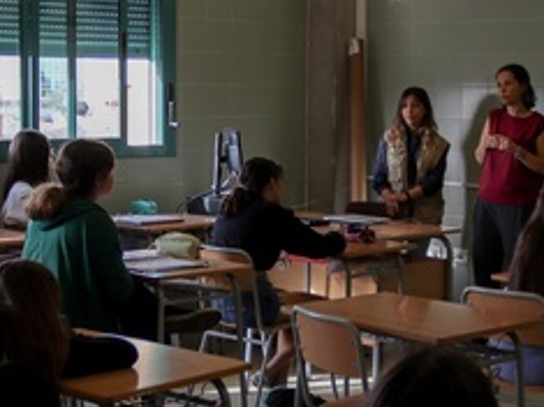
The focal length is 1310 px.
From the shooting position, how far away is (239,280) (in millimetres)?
5782

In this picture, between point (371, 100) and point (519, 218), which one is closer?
point (519, 218)

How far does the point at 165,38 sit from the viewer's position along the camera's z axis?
8.03 m

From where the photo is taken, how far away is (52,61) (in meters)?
7.54

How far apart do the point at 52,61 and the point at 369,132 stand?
2.34m

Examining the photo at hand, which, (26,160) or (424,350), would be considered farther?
(26,160)

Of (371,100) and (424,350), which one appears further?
(371,100)

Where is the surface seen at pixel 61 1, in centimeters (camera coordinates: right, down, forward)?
(-120, -116, 755)

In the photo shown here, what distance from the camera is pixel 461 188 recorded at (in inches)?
325

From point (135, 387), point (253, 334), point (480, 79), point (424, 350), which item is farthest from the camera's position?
point (480, 79)

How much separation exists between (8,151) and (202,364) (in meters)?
3.97

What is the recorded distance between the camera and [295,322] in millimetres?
4491

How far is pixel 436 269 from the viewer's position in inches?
305

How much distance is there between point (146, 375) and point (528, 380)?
183 cm

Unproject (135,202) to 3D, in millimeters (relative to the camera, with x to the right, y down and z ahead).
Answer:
(-807, -6, 7771)

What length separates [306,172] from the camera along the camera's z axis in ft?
29.2

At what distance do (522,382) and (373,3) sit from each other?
4.76m

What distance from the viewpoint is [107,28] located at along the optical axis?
780 cm

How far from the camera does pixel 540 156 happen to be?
7.41m

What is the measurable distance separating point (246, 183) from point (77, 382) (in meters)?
2.71

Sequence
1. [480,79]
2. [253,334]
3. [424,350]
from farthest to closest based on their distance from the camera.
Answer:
[480,79] > [253,334] > [424,350]

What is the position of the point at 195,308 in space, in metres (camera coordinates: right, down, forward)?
(-0.36, 0.50, 6.17)

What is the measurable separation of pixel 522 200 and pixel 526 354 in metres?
2.86
